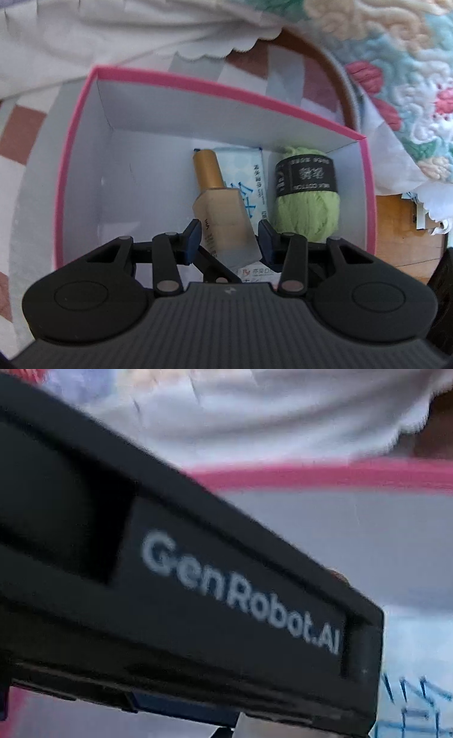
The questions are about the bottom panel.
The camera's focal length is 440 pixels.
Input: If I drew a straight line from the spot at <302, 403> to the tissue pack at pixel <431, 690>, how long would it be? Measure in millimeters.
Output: about 209 mm
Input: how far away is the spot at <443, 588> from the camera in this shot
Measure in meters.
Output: about 0.214 m
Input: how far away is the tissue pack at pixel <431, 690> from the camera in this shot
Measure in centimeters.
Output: about 19.5 cm
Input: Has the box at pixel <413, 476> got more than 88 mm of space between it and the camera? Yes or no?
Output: yes
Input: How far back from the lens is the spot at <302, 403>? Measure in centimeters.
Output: about 30.3 cm
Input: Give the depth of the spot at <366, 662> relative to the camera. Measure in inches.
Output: about 3.1 in
